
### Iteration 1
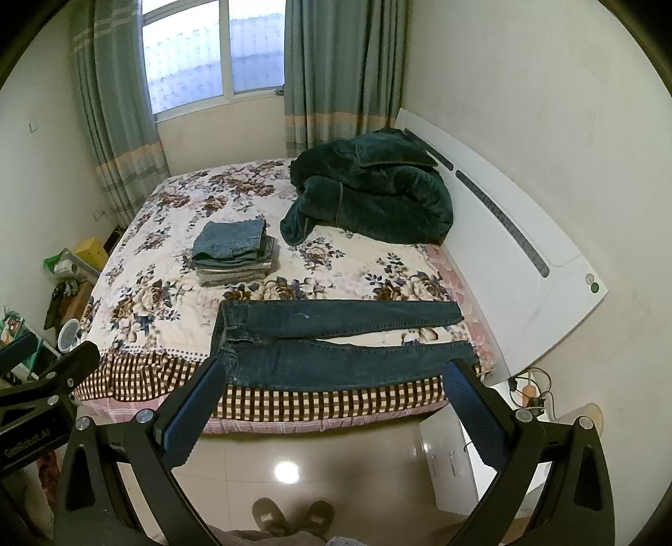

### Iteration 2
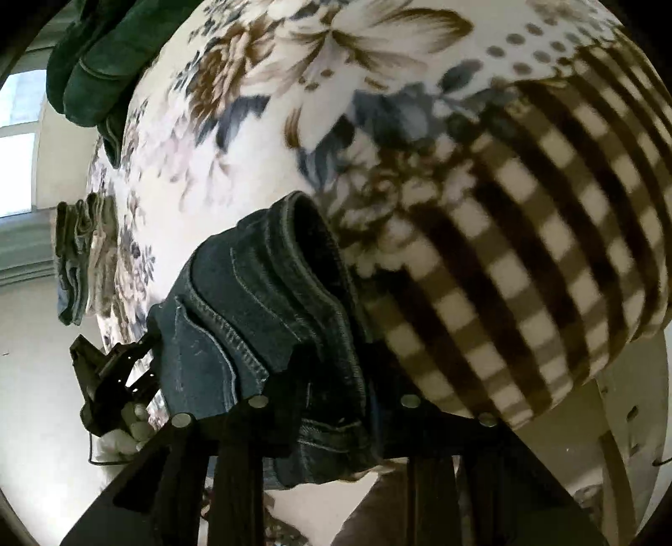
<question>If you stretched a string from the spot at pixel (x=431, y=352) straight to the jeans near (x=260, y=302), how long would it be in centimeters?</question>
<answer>9.2 cm</answer>
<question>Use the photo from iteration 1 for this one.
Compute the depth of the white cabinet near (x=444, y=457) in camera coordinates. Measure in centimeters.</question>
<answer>74.9 cm</answer>
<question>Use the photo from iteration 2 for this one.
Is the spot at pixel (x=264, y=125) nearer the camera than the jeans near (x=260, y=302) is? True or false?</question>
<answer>False</answer>
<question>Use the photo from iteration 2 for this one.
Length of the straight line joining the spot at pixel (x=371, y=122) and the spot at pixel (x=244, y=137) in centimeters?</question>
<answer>11.4 cm</answer>
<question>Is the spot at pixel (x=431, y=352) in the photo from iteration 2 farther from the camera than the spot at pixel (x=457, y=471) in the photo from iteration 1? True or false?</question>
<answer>False</answer>
